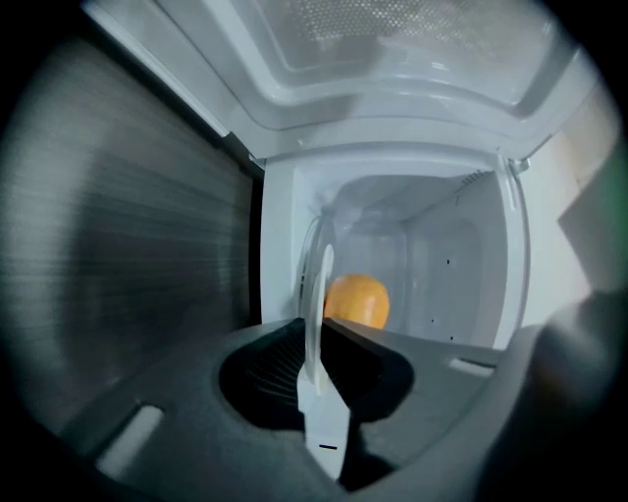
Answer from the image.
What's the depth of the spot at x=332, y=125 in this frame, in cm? The spot at x=332, y=125 sits about 8 centimetres away.
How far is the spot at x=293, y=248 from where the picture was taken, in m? That's 0.12 metres.
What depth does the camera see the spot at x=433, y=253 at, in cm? Maybe 23 centimetres.
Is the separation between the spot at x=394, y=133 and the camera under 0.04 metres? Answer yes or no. No.
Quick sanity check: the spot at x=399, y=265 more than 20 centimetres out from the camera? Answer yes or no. Yes.
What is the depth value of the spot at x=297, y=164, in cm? The depth is 11 centimetres.
